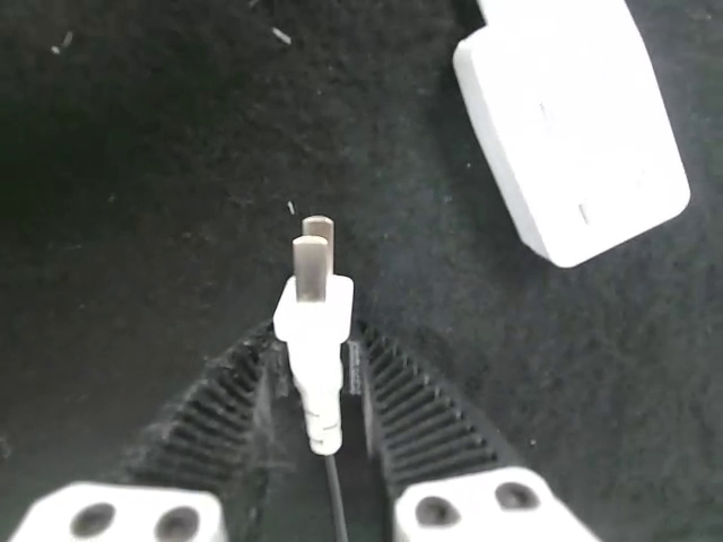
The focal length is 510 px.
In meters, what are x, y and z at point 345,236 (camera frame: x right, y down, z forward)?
(-0.002, -0.006, 0.117)

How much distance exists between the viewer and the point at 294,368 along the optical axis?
0.110 meters

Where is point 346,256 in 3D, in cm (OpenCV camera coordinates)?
(-0.2, -0.1, 11.8)

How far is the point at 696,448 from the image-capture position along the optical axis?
0.451ft

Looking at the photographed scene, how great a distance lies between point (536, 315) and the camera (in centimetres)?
12.4

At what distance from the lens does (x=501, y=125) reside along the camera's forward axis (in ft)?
0.309

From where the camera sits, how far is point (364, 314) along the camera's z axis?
0.122 meters

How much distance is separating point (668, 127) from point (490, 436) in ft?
0.213

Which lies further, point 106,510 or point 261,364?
point 261,364

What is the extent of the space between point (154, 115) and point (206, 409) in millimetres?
61

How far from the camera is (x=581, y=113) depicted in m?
0.093

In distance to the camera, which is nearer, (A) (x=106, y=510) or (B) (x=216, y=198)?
(A) (x=106, y=510)

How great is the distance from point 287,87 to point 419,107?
28mm

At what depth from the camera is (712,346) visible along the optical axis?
0.129 metres

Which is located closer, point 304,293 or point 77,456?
point 304,293

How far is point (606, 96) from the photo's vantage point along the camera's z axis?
92 mm

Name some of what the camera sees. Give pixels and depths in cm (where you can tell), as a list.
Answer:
- thin wire (332, 497)
- held plug (313, 303): 10.7 cm

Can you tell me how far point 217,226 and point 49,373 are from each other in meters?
0.054
